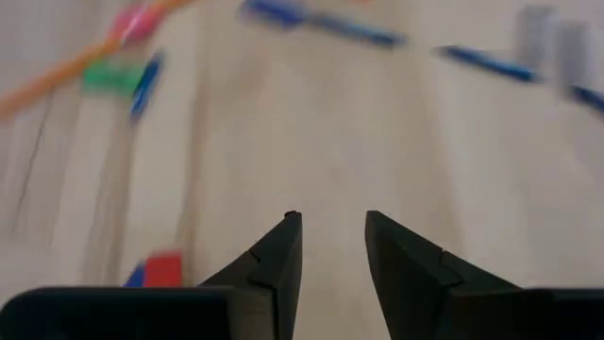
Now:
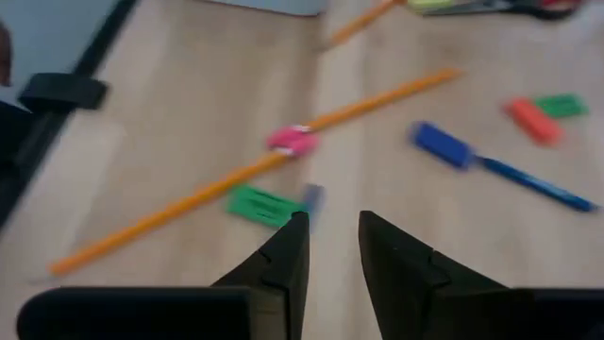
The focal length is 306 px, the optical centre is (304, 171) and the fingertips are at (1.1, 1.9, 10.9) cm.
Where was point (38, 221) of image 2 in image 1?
out of view
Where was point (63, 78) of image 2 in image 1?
out of view
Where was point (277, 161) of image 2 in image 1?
[122, 41]
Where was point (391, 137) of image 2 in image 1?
[226, 13]
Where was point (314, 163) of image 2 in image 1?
[157, 40]
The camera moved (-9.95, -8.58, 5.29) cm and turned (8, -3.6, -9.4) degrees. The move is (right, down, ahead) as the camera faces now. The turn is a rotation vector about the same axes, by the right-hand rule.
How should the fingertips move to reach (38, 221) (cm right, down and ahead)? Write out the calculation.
Match in image 1: out of view, so can't triangulate
Depth by eye: about 19.5 cm
Right of the camera: about -17.2 cm
Down from the camera: about 3.3 cm
From the fingertips = (right, down, depth) - fingertips = (-17.2, 3.3, 19.5) - (1.1, 1.9, 10.9) = (-18.3, 1.4, 8.6) cm
Between the fingers? no
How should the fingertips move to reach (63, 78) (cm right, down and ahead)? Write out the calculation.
Match in image 1: out of view, so can't triangulate
Depth by eye: about 23.6 cm
Right of the camera: about -18.8 cm
Down from the camera: about -7.2 cm
From the fingertips = (right, down, depth) - fingertips = (-18.8, -7.2, 23.6) - (1.1, 1.9, 10.9) = (-19.9, -9.1, 12.7) cm
Between the fingers? no
